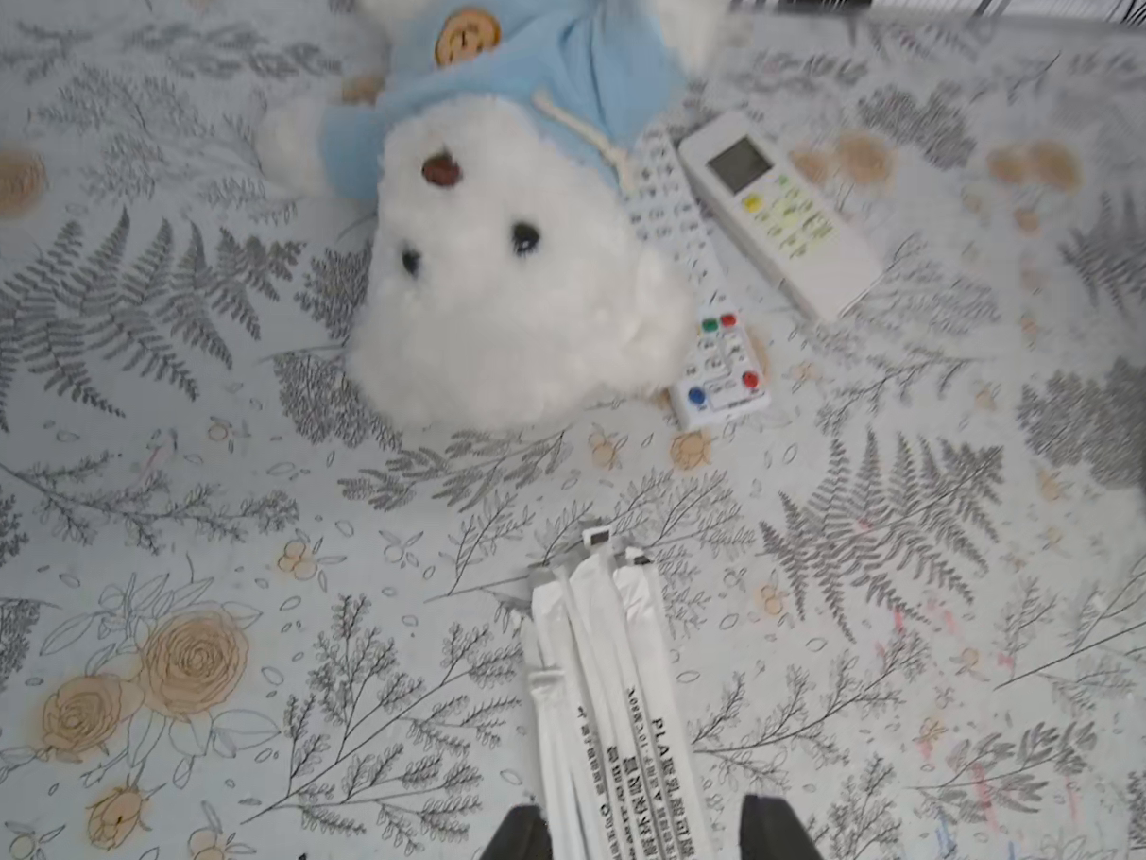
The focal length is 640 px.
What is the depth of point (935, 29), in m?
0.458
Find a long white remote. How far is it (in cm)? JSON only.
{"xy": [776, 215], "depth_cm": 36.1}
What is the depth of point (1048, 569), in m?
0.348
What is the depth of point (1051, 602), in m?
0.343
